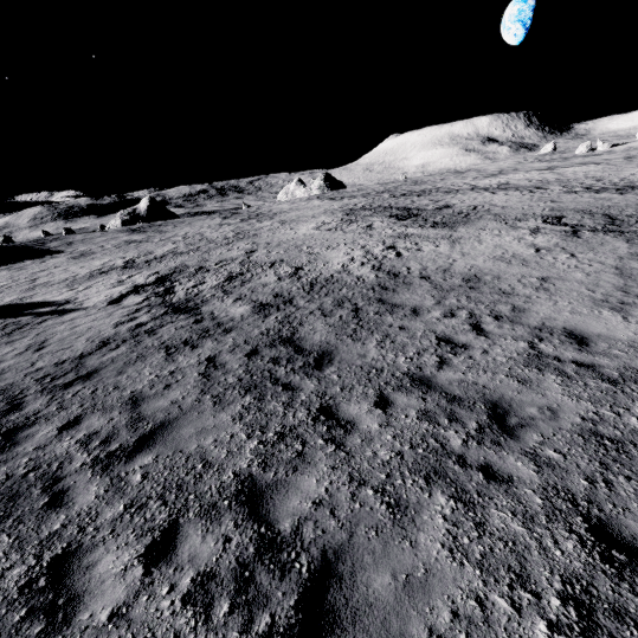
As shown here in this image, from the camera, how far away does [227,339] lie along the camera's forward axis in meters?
10.9

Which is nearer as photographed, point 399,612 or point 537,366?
point 399,612

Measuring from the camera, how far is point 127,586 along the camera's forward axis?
365 centimetres

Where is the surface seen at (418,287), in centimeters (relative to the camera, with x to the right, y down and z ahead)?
(360, -112, 1388)

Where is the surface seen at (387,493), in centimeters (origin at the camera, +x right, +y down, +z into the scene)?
(85, 218, 461)

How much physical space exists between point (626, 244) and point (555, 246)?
2435mm

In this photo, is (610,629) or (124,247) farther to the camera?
(124,247)

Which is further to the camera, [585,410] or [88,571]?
[585,410]

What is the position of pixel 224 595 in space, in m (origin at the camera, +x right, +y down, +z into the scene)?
(-0.91, 2.67, 3.47)

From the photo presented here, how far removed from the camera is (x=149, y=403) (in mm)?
7503

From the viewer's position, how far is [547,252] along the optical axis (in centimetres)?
1602

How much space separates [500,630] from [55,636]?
3.90 metres

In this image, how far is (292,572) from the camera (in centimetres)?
366

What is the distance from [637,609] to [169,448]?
585 cm

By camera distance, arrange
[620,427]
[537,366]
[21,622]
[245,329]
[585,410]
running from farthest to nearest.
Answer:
[245,329] > [537,366] > [585,410] > [620,427] > [21,622]

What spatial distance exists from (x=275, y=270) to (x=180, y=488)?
15.6 m

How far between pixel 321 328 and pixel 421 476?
6594 millimetres

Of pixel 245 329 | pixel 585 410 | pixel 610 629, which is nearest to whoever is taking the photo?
pixel 610 629

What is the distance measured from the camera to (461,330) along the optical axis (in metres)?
9.76

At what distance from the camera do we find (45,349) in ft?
38.1

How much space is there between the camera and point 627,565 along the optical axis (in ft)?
11.4

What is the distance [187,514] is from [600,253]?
16864 millimetres

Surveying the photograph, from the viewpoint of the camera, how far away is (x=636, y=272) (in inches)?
484
